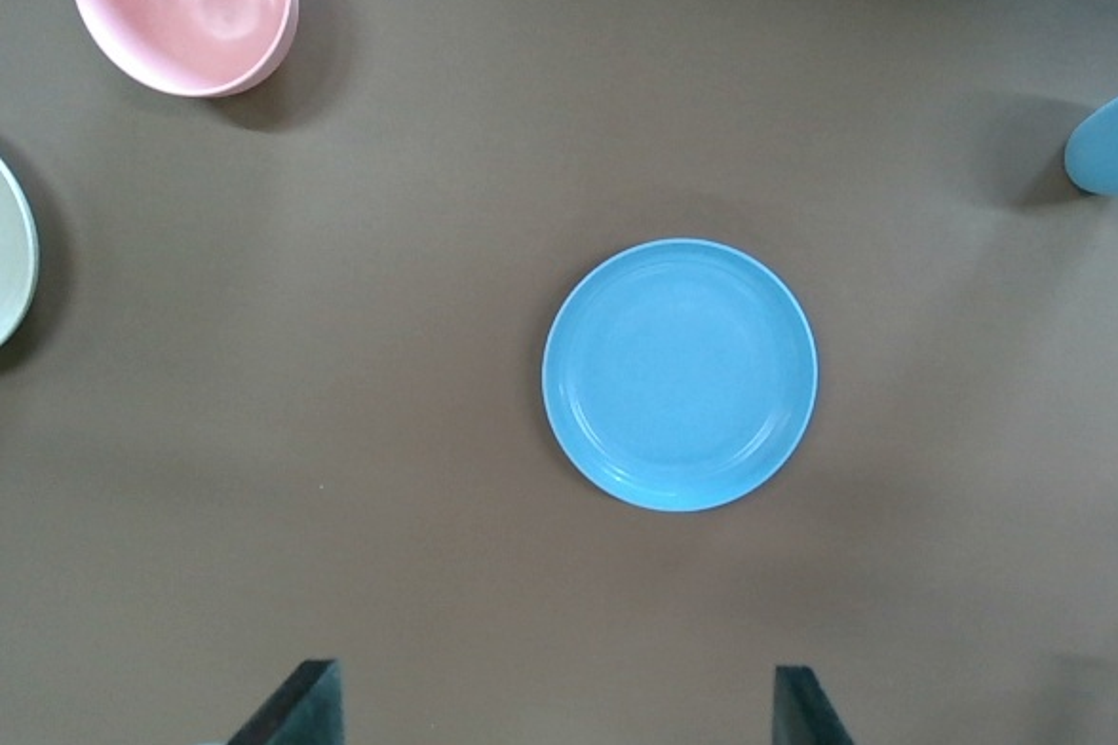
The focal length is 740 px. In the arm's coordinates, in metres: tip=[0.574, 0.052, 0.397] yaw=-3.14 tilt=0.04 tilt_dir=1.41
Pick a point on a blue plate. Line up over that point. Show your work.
Blue plate: pixel (677, 373)
Going straight down, the gripper lands at: (597, 413)
Error right in the image: about 0.060 m
Error up in the image: about 0.030 m
Image right, in the arm's axes = (cos(yaw), sin(yaw)) = (cos(-3.14), sin(-3.14)) = (-1.000, -0.002)
Image up, in the arm's axes = (-sin(yaw), cos(yaw)) = (0.002, -1.000)
Move = error right * image right + error up * image up = 0.060 * (-1.000, -0.002) + 0.030 * (0.002, -1.000) = (-0.060, -0.030) m
New position = tip + move = (0.574, 0.052) + (-0.060, -0.030) = (0.514, 0.022) m
Length of the move = sqrt((-0.060)^2 + (-0.030)^2) = 0.067 m
Lined up already (within 0.02 m)? 0.067 >= 0.02, so no
